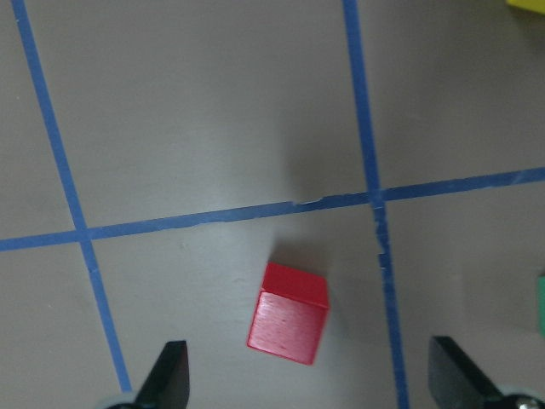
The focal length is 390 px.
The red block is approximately 4.5 cm in width.
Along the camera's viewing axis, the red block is 25.2 cm out.
